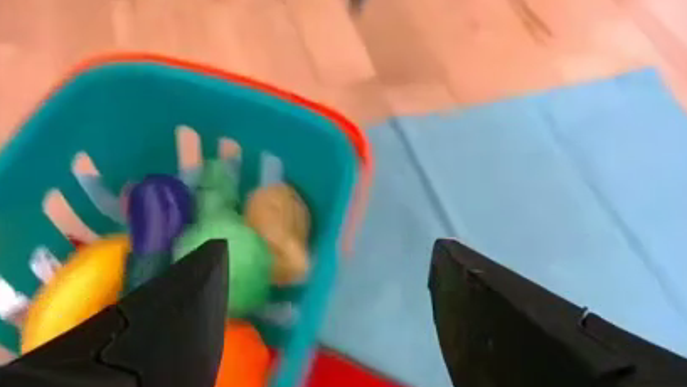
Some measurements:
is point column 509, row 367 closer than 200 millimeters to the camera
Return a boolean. true
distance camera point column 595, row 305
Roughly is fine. 341 millimeters
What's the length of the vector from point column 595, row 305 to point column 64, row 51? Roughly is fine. 407 millimeters
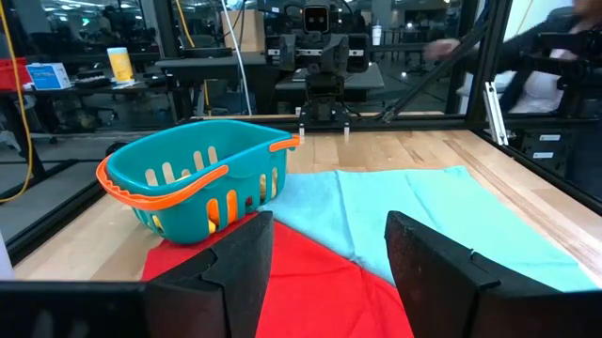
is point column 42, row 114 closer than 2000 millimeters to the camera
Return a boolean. false
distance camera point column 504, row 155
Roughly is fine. 584 millimeters
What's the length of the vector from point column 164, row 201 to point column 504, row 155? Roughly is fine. 601 millimeters
